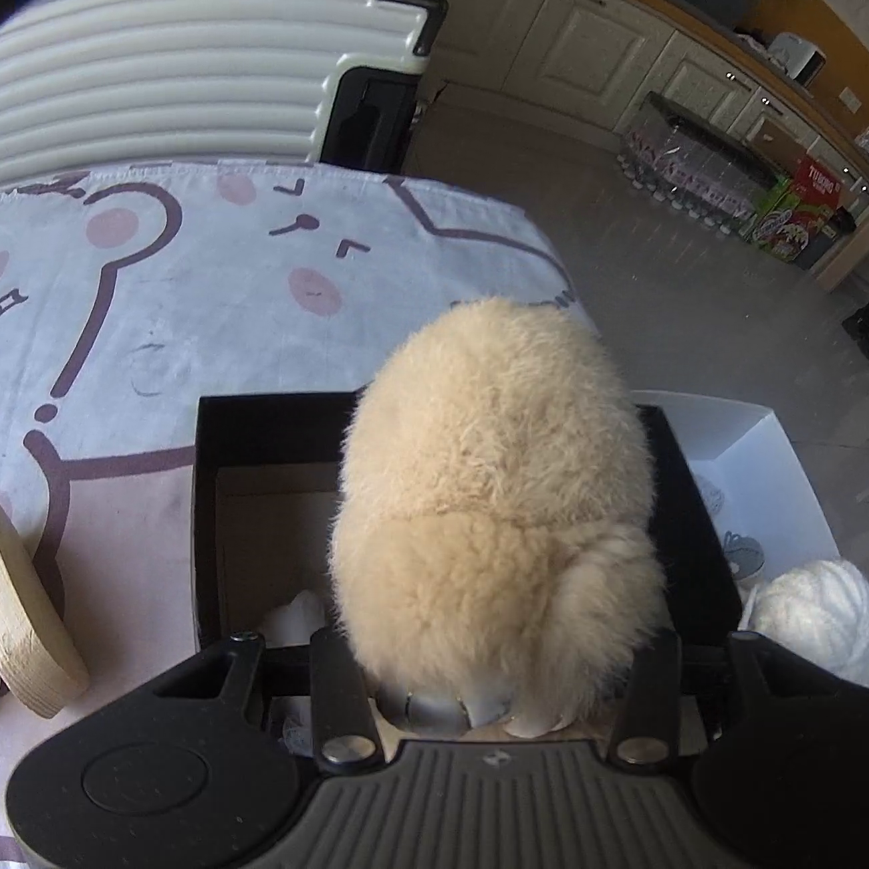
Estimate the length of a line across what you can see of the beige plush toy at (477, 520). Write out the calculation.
Actual size ≈ 7.1 cm
Opposite edges: (332, 538), (652, 500)
Size in the image = sqrt((652 - 332)^2 + (538 - 500)^2) = 322 px
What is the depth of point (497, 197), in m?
0.79
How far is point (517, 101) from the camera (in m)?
1.01
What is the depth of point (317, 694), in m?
0.07
